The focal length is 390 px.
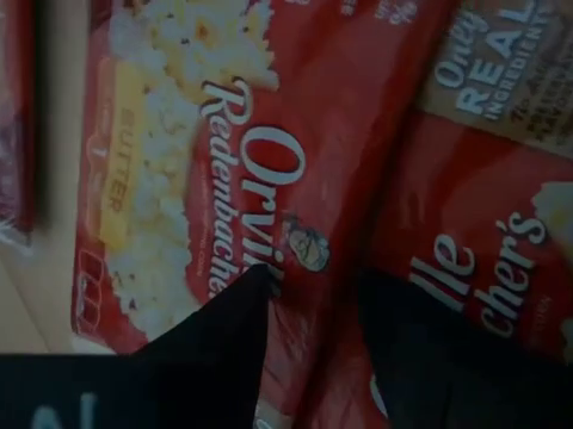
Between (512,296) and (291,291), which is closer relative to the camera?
(512,296)

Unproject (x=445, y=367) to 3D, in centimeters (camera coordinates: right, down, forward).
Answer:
(2.5, 2.4, 6.1)

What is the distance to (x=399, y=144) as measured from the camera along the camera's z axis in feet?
0.290

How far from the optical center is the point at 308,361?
10.4cm

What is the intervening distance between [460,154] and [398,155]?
13 mm

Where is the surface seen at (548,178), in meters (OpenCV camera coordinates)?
(0.051, -0.007, 0.075)

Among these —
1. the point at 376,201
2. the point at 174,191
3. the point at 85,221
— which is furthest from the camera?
the point at 85,221

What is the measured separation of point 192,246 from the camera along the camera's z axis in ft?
0.383

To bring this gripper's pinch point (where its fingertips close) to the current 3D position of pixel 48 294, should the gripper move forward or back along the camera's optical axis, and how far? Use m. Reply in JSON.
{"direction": "forward", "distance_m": 0.054}

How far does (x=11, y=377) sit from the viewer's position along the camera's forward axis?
0.034 metres

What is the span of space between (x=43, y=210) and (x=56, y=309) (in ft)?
0.142

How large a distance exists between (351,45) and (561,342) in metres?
0.077

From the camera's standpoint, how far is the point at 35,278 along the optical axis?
0.543 ft

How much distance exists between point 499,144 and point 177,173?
0.085m

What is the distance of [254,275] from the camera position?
0.311 ft

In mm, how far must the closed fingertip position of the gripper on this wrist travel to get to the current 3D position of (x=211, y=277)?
33

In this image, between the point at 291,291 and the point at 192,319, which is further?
the point at 291,291

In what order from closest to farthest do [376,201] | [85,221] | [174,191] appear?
[376,201] → [174,191] → [85,221]

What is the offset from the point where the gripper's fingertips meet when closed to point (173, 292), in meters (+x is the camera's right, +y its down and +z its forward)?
(-0.046, 0.005, 0.015)

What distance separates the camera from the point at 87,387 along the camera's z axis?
0.112 ft

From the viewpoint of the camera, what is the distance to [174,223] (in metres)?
0.119

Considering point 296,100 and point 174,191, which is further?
point 174,191

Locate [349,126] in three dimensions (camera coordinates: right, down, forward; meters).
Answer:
(0.015, -0.020, 0.090)

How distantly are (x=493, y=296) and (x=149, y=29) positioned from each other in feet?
0.375

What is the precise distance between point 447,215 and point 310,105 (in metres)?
0.040

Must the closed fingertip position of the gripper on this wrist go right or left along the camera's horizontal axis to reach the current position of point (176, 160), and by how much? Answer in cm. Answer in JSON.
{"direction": "left", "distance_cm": 4.2}

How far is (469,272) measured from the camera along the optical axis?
83 millimetres
